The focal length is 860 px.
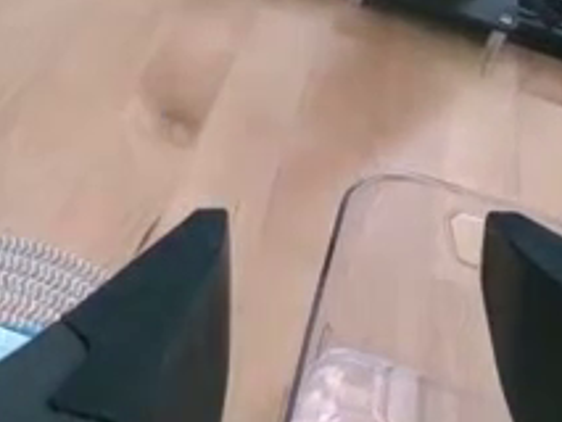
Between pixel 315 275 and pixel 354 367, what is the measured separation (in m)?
0.054

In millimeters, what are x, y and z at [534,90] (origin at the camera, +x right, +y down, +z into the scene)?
(176, -84, 589)

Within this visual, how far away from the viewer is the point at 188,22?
1.799 ft

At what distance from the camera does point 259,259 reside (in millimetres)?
429

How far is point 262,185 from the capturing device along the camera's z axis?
1.521ft

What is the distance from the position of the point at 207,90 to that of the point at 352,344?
0.182 m

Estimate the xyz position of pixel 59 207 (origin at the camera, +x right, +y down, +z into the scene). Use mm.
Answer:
(-108, -3, 419)

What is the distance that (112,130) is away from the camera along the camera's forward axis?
0.464m

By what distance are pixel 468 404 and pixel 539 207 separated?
0.508 ft

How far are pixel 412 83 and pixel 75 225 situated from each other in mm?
255

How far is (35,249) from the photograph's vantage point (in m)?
0.395

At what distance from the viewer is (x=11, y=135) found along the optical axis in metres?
0.442

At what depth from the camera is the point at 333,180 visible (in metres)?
0.481

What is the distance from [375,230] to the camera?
0.462 metres

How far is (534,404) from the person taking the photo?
0.308ft

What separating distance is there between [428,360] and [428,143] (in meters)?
0.157

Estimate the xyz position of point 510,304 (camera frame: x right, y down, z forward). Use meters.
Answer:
(0.026, 0.010, 0.099)
